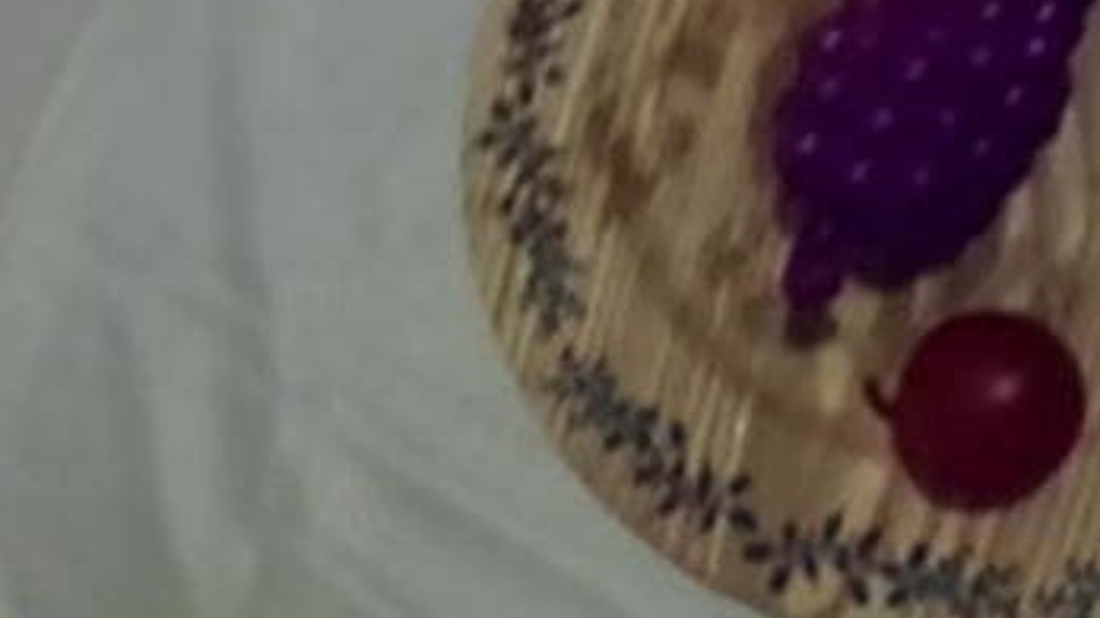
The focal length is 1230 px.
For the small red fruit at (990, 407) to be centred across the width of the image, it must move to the left.
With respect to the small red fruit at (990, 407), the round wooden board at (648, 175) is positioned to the left in the frame.
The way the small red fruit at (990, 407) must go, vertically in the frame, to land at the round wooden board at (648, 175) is up.
